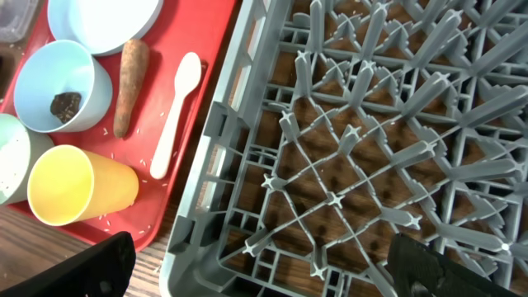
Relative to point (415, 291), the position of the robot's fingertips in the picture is higher.
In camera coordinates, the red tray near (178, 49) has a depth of 34.8 centimetres.
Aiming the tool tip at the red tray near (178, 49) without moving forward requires 11.0 centimetres left and 4.3 centimetres up.
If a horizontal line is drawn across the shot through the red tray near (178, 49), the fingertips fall below it.
